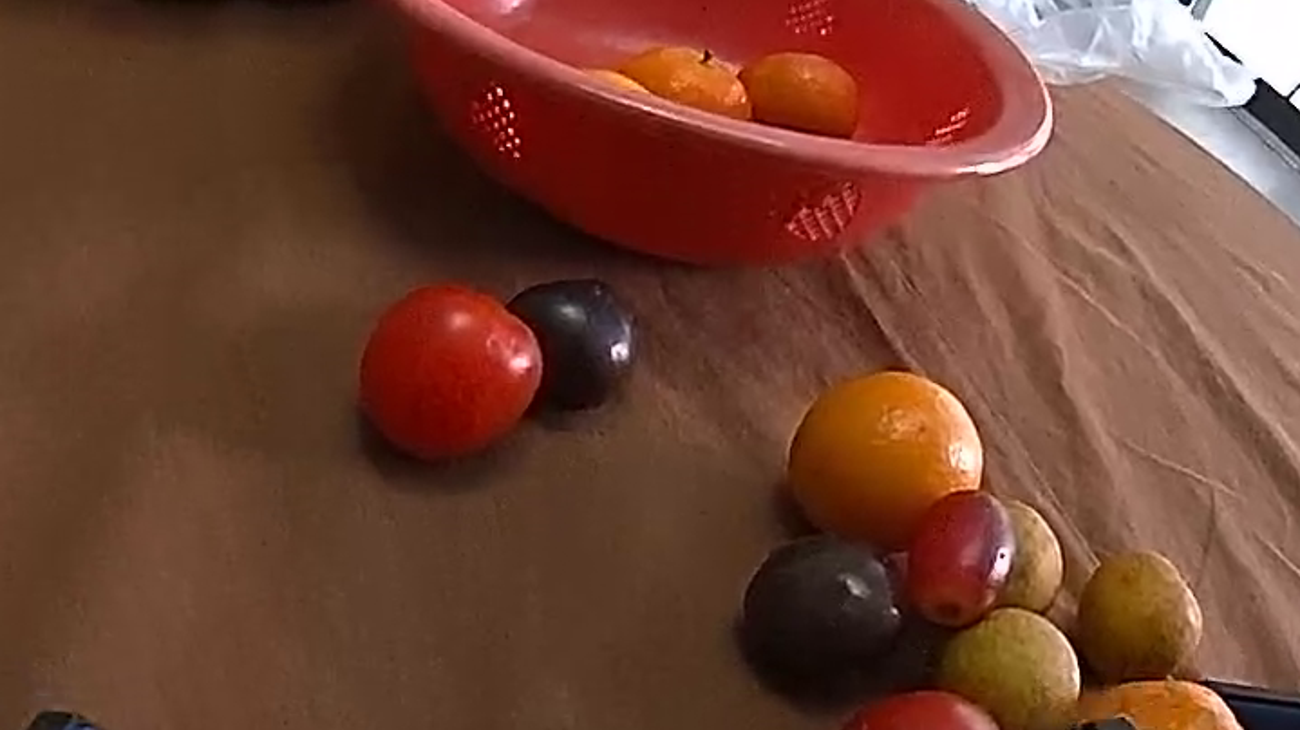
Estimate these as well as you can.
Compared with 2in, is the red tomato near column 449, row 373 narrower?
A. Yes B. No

A

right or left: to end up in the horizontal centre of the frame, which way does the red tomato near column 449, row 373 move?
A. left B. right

B

